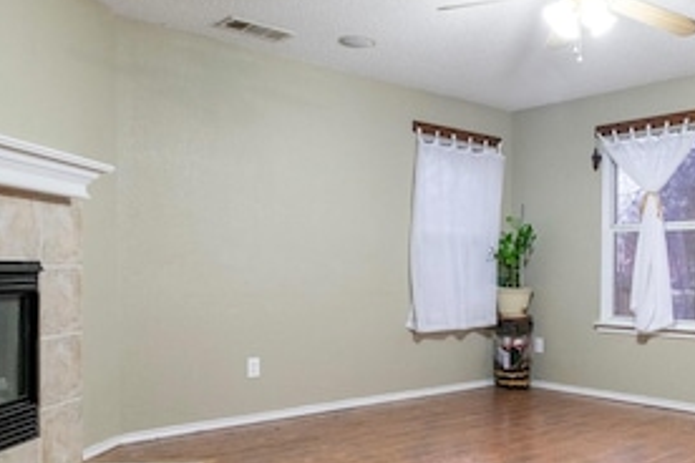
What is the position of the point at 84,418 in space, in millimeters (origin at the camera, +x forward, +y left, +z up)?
(3973, 1333, -1020)

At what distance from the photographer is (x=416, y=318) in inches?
213

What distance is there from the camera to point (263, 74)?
4.89 metres

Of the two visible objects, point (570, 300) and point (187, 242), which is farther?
point (570, 300)

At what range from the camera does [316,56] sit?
4.91 metres

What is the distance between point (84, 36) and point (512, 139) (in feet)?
11.4

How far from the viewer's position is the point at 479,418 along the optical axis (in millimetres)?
4588

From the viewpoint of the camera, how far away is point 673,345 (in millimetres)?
4615

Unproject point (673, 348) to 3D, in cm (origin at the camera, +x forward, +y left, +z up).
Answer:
(461, -245, -88)

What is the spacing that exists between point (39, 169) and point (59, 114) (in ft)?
1.63

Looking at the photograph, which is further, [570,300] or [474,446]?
[570,300]

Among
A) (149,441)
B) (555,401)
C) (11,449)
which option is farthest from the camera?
(555,401)

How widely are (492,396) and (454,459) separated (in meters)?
1.92

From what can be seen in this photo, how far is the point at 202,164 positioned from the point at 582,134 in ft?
9.84

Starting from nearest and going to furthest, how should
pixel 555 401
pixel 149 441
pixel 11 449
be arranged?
pixel 11 449 < pixel 149 441 < pixel 555 401

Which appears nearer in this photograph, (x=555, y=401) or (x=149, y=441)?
(x=149, y=441)

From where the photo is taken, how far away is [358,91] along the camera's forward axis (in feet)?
17.4

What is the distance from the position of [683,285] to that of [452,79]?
2366 millimetres

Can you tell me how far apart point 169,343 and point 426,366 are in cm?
205

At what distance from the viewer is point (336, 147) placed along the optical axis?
5170 mm

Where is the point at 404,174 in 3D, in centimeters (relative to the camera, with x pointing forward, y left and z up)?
(547, -50, 44)

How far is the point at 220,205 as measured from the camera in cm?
468

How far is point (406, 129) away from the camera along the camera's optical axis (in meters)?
5.49
